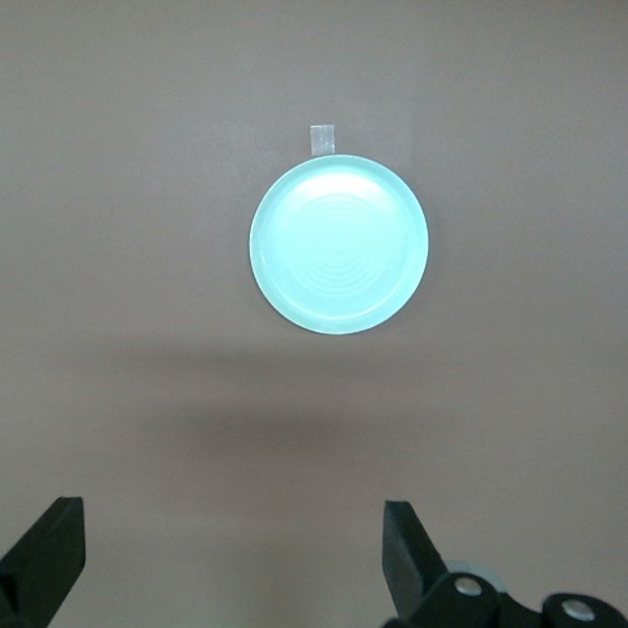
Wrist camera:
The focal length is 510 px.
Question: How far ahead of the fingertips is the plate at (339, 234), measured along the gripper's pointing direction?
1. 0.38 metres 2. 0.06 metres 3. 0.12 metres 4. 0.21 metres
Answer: 1. 0.38 metres

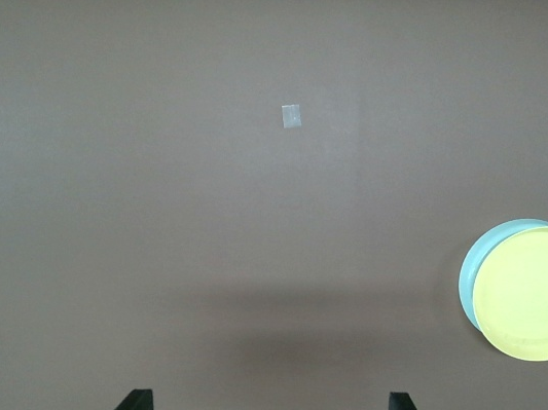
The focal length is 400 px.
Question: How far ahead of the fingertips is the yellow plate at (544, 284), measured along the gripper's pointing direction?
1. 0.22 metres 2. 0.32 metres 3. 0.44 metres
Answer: 2. 0.32 metres

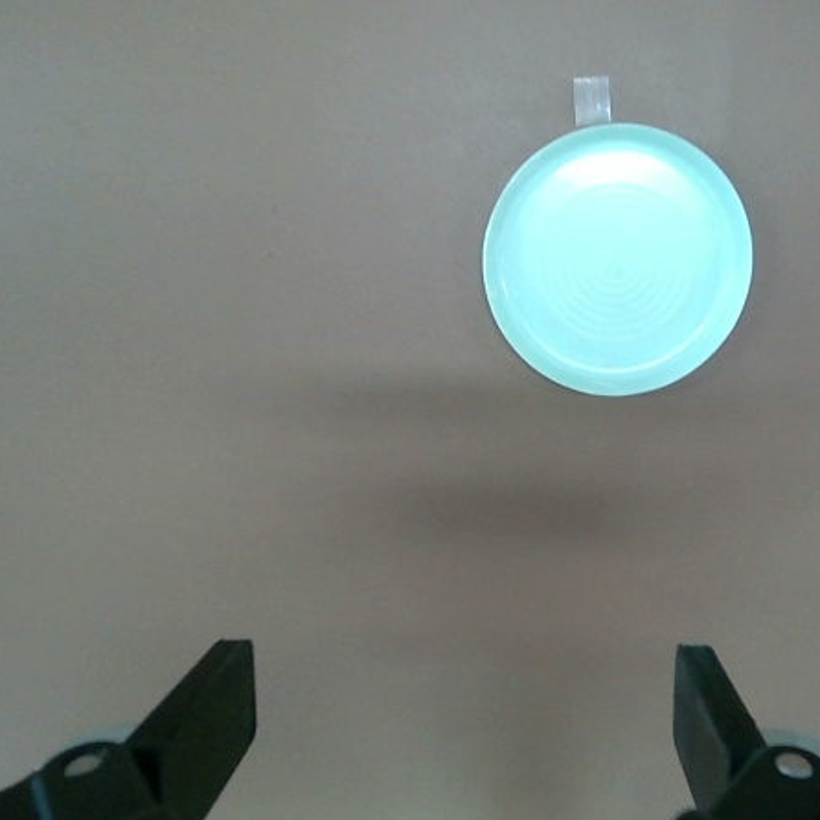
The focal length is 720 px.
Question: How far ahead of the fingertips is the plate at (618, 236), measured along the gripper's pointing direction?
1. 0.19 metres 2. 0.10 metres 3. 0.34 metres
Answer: 3. 0.34 metres

